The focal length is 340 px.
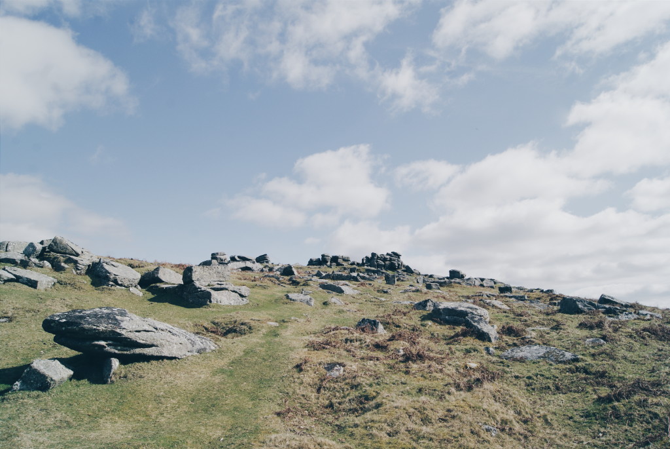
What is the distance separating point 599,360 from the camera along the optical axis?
2256 centimetres

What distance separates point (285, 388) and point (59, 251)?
35.2 metres

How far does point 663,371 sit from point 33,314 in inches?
1678

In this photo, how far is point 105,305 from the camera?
103ft

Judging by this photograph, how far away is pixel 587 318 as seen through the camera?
1363 inches

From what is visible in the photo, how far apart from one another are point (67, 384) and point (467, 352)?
84.8 feet

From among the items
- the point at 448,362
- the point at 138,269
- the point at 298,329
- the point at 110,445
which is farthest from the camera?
the point at 138,269

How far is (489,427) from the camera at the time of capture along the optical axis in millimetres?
16438

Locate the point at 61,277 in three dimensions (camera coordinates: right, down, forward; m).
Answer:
(-27.57, 5.35, 34.50)

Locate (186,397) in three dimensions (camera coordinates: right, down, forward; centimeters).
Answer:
(-795, 927, 1834)

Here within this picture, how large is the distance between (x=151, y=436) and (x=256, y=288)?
32.0 meters

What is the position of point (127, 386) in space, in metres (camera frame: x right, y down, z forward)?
(-11.28, 8.78, 18.56)

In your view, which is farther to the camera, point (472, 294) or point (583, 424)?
point (472, 294)

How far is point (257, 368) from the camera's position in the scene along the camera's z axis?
2242 cm

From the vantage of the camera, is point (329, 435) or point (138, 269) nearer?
point (329, 435)

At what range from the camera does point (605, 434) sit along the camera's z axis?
49.9ft

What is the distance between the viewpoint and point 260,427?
16031mm

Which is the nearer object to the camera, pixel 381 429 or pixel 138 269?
pixel 381 429

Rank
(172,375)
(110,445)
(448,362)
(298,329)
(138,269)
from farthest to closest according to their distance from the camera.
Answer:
(138,269), (298,329), (448,362), (172,375), (110,445)

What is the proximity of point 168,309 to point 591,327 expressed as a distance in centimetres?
3947

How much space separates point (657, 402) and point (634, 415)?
65.5 inches

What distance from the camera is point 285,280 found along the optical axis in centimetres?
5725

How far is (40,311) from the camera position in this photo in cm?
2692
